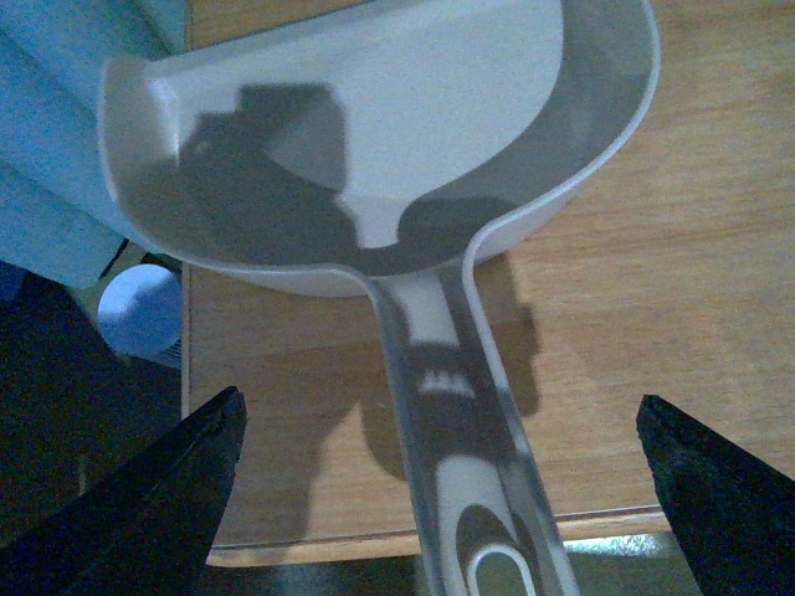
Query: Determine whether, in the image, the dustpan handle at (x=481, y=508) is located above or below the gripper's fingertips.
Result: The dustpan handle at (x=481, y=508) appears below the gripper's fingertips in the image.
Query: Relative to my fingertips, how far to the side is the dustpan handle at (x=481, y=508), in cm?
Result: Should be 1.2 cm right.
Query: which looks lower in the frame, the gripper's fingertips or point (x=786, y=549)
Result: In the frame, point (x=786, y=549) appears lower than the gripper's fingertips.
